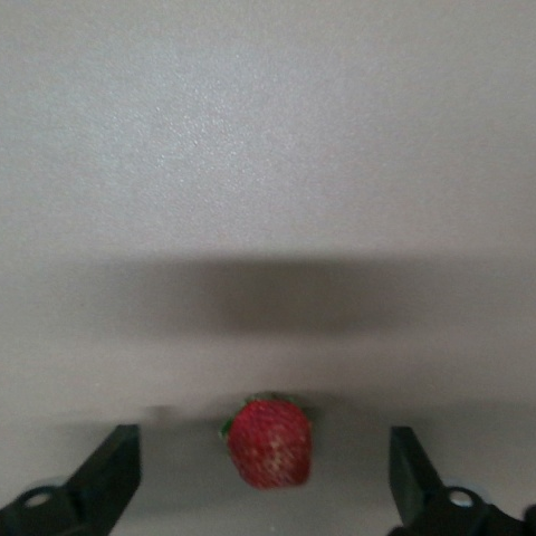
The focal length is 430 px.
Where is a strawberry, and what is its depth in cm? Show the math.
Location: (268, 443)
Endpoints: (266, 392), (266, 488)
Apparent size = 488 - 392 = 96 px
Physical size ≈ 3.4 cm
Depth = focal length * physical size / apparent size = 430 * 3.4 / 96 = 15.2 cm
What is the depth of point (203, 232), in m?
0.16
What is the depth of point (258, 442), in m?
0.15
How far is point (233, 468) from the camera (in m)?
0.17
